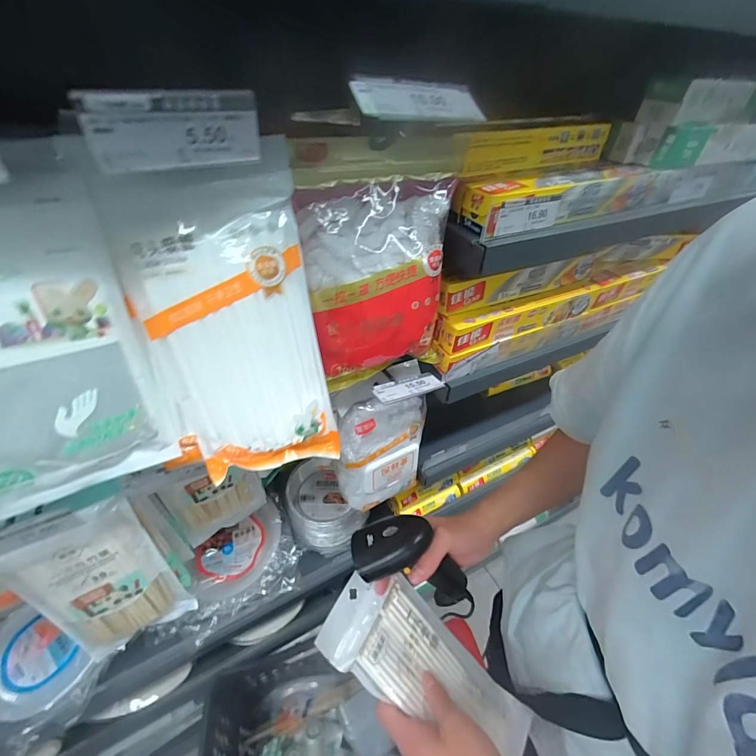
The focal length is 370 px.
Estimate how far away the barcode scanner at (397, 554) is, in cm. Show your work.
Edge pixels: (350, 542), (467, 578)
Physical span ≈ 14.6 cm
Span in pixels = sqrt((467 - 350)^2 + (578 - 542)^2) = 122 px
Distance = focal length * physical span / span in pixels = 370 * 14.6 / 122 = 44.3 cm
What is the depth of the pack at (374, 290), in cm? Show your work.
Edge pixels: (377, 180), (377, 369)
Physical span ≈ 22.5 cm
Span in pixels = 369 - 180 = 189 px
Distance = focal length * physical span / span in pixels = 370 * 22.5 / 189 = 44.0 cm
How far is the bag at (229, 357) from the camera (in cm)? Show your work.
Edge pixels: (201, 216), (251, 471)
Physical span ≈ 25.5 cm
Span in pixels = sqrt((251 - 201)^2 + (471 - 216)^2) = 260 px
Distance = focal length * physical span / span in pixels = 370 * 25.5 / 260 = 36.3 cm
